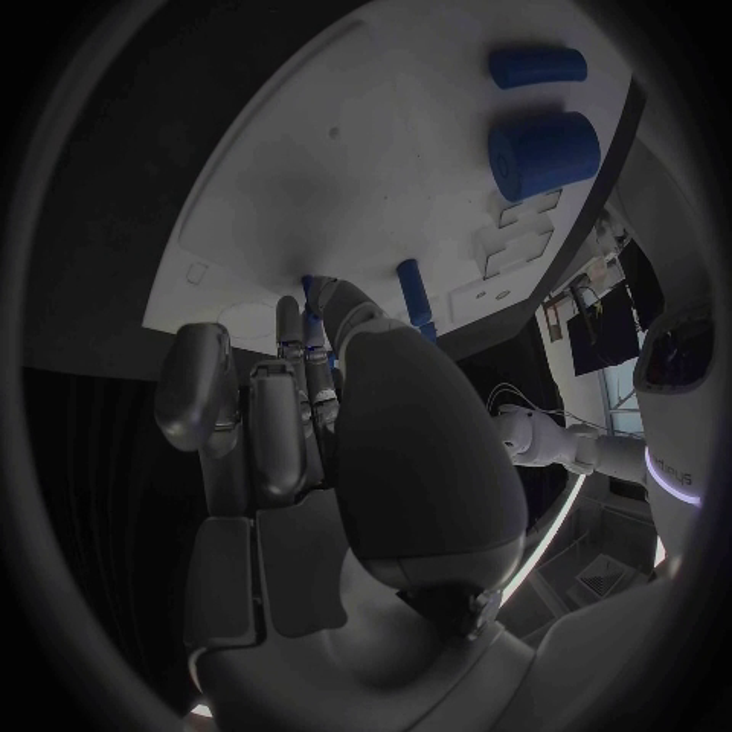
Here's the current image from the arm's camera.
1. Looking at this photo, what's the depth of the single peg seen at column 415, row 295, in m?
0.135
2. Depth to the board seen at column 353, row 170, please. [m]
0.074
3. What's farther from the viewpoint: point column 412, row 191 or point column 246, row 292?
point column 246, row 292
4. Determine whether point column 478, row 255 is positioned farther from the camera than point column 301, row 238.
yes
5. depth of point column 372, row 229
[m]
0.108
6. Distance of point column 241, row 282 from camera < 0.18 m?
yes
7. Give me the depth of point column 415, row 214. [m]
0.105
8. In the actual world, the board seen at column 353, row 170 is how far from point column 241, row 282, in m?
0.096
